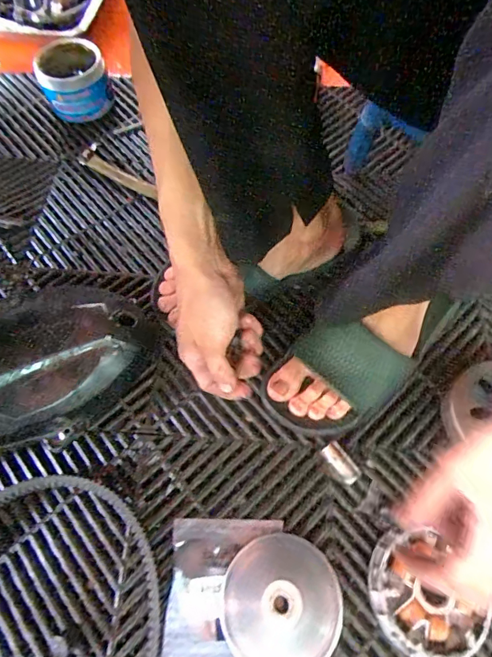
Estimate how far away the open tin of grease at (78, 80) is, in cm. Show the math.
Edge pixels: (74, 37), (74, 123)
Actual size ≈ 13.6 cm
Apparent size = 123 − 37 = 86 px
Focal length ≈ 420 px
Distance from the camera = focal length × actual size / apparent size = 420 × 13.6 / 86 = 66.4 cm
